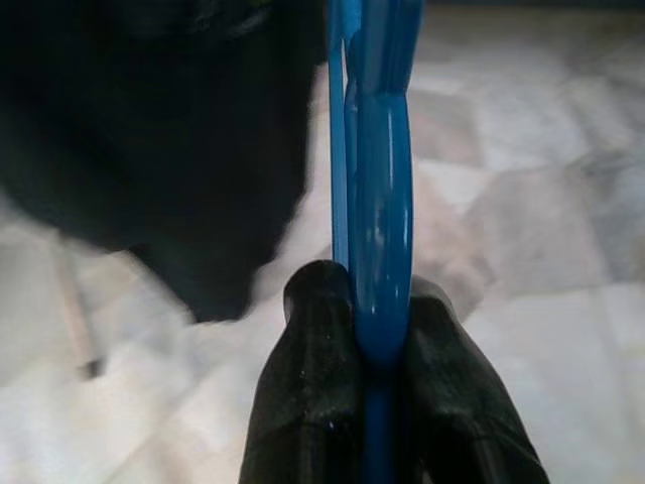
If you measured straight from the surface at <601, 322> to the surface at <615, 283> with a ruler, what would you get? (in centimetres) A rough figure will do. Write numbers in words.
=> ten centimetres
How far into the scene is the surface at <481, 309>, counting from the camera? (in centimetres) A rough figure will do. Write numbers in words.
=> eighty centimetres
Looking at this photo, what's the depth of the surface at <601, 322>? (in centimetres) A rough figure will do. Write numbers in words.
=> seventy-nine centimetres
depth from camera for the surface at <615, 283>
(in centimetres) A rough figure will do. Write numbers in words.
=> eighty-three centimetres
So which is further, the surface at <446, 180> or the surface at <156, 319>?
=> the surface at <446, 180>
Please give distance of the surface at <494, 170> from the surface at <481, 309>. (in centimetres) A rough figure will do. Write numbers in words.
=> thirty-six centimetres
